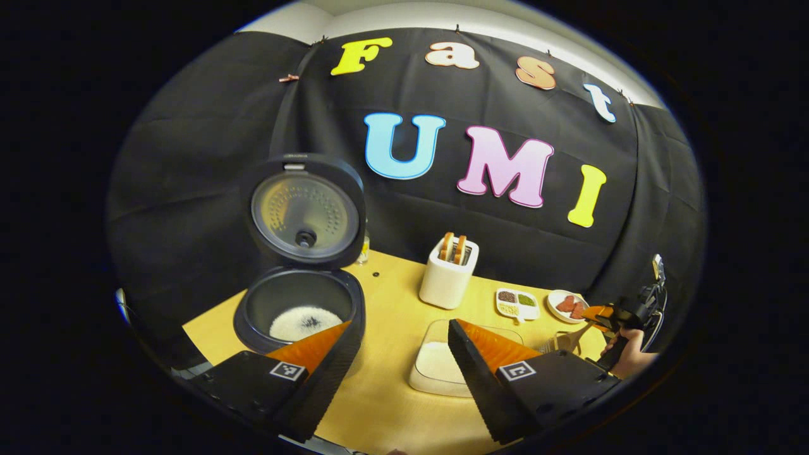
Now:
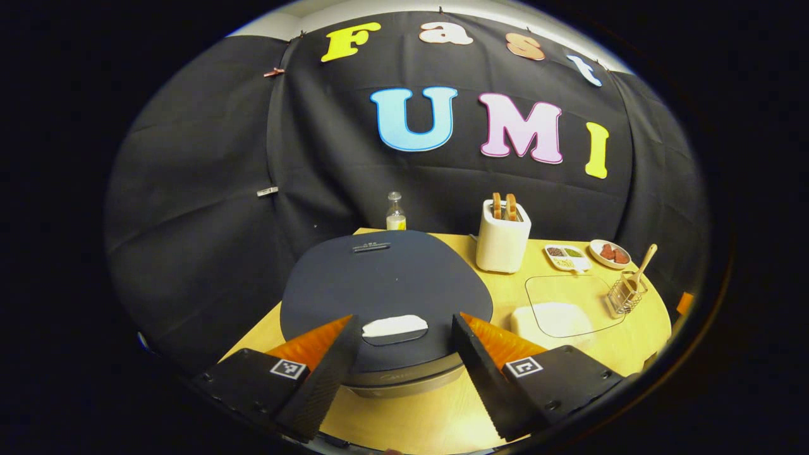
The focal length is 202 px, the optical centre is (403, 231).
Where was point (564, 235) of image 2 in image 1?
[529, 280]
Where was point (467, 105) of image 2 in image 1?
[453, 137]
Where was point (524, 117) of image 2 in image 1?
[510, 155]
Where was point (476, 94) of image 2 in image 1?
[464, 126]
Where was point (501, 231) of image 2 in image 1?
[441, 270]
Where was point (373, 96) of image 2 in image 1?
[366, 118]
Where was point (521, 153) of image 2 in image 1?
[498, 193]
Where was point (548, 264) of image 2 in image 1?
[493, 307]
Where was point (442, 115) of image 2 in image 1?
[425, 146]
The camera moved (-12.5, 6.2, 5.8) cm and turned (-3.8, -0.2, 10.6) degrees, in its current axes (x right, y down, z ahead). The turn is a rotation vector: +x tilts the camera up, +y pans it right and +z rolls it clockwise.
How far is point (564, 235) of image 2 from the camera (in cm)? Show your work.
Match in image 1: (529, 280)
Lens distortion: too large to triangulate
Estimated depth ≈ 69.4 cm
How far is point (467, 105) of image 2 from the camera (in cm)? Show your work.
Match in image 1: (453, 137)
Lens distortion: too large to triangulate
Estimated depth ≈ 58.0 cm
